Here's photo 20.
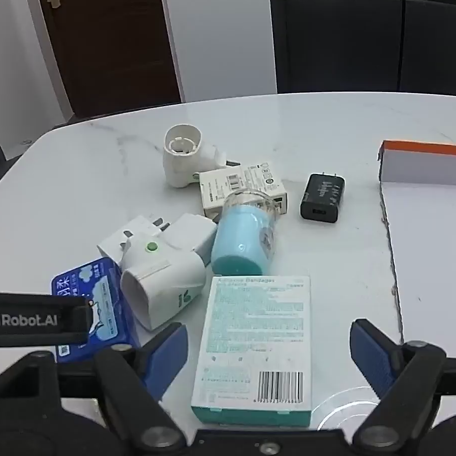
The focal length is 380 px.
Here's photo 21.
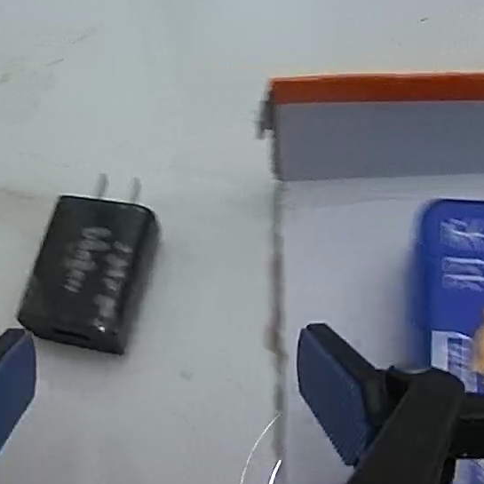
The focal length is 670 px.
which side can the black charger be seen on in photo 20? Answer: right
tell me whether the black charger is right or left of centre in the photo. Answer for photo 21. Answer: left
